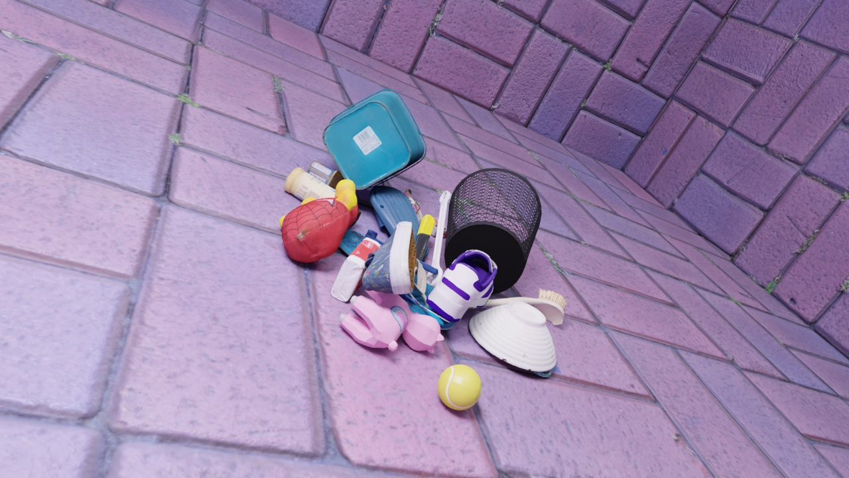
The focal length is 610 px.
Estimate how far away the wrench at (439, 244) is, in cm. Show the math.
Edge pixels: (443, 191), (436, 286)
Real span across the view ~ 19.8 cm
Span in the image = sqrt((443 - 436)**2 + (286 - 191)**2) = 95 px
Distance = focal length * real span / span in the image = 610 * 19.8 / 95 = 127.1 cm
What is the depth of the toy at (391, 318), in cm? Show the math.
Edge pixels: (340, 319), (443, 337)
Real span across the view ~ 16.4 cm
Span in the image = sqrt((443 - 340)**2 + (337 - 319)**2) = 105 px
Distance = focal length * real span / span in the image = 610 * 16.4 / 105 = 95.3 cm
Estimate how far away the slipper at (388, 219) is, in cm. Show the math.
Edge pixels: (369, 192), (429, 239)
Real span across the view ~ 16.4 cm
Span in the image = sqrt((429 - 369)**2 + (239 - 192)**2) = 76 px
Distance = focal length * real span / span in the image = 610 * 16.4 / 76 = 131.6 cm
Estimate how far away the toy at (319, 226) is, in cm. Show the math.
Edge pixels: (283, 244), (357, 206)
Real span across the view ~ 14.8 cm
Span in the image = sqrt((357 - 283)**2 + (244 - 206)**2) = 83 px
Distance = focal length * real span / span in the image = 610 * 14.8 / 83 = 108.8 cm
